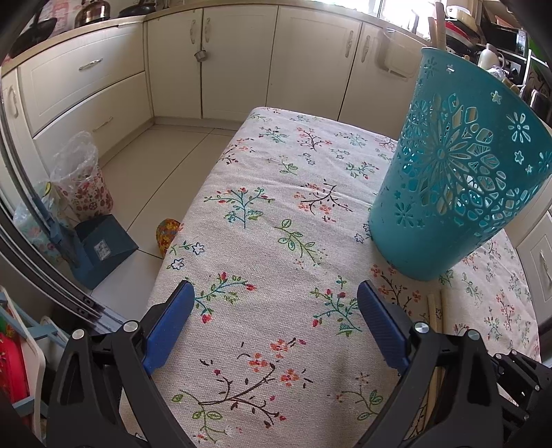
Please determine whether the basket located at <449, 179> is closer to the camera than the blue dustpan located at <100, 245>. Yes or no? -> yes
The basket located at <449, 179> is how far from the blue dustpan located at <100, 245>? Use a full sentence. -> The direct distance between the blue dustpan located at <100, 245> and the basket located at <449, 179> works out to 85.1 cm.
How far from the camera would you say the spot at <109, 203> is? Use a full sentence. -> The spot at <109, 203> is at a depth of 65.2 cm.
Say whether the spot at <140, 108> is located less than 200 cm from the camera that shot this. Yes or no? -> yes
